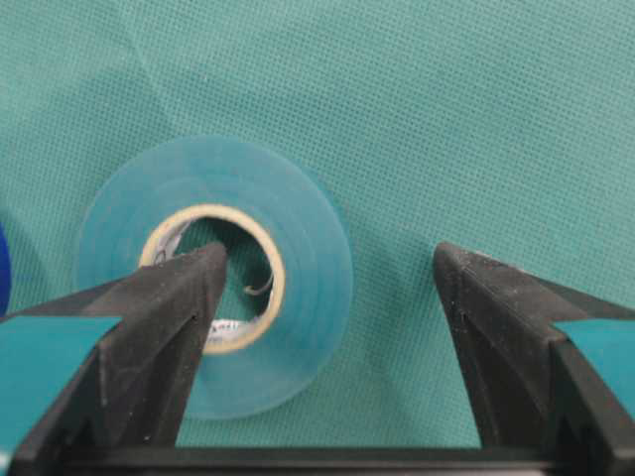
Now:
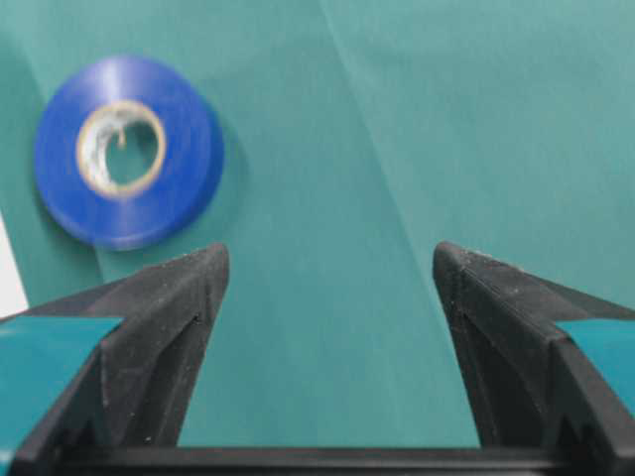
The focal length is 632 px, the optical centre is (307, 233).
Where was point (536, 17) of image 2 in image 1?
[450, 23]
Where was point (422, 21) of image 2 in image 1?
[278, 37]
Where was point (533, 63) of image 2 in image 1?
[448, 99]
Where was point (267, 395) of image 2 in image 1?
out of view
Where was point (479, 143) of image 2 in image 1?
[375, 224]
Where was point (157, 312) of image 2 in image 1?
on the gripper
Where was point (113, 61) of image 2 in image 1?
out of view
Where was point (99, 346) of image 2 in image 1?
on the gripper
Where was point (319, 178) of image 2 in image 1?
hidden
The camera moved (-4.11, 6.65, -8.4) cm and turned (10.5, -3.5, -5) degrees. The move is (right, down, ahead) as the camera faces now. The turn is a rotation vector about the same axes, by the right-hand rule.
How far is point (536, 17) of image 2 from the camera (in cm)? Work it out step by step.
Match in image 1: (450, 23)
Lens distortion: small
With the camera's turn undone = (450, 23) rotated by (-10.5, 3.5, 5) degrees = (497, 157)
Shift in y = 157 − 17 = 140 px
Pixels from centre = 157 − 233 = -76 px
Depth = (focal length × move down − pixels from centre × move ahead) ÷ shift = (632 × 6.65 − (-76) × (-8.4)) ÷ 140 = (4202.8 − 638.4) ÷ 140 = 3564.4 ÷ 140 = 25.5 cm
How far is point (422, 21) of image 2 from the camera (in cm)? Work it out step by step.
Match in image 1: (278, 37)
Lens distortion: small
With the camera's turn undone = (278, 37) rotated by (-10.5, 3.5, 5) degrees = (329, 158)
Shift in y = 158 − 21 = 137 px
Pixels from centre = 158 − 233 = -75 px
Depth = (focal length × move down − pixels from centre × move ahead) ÷ shift = (632 × 6.65 − (-75) × (-8.4)) ÷ 137 = (4202.8 − 630) ÷ 137 = 3572.8 ÷ 137 = 26.1 cm
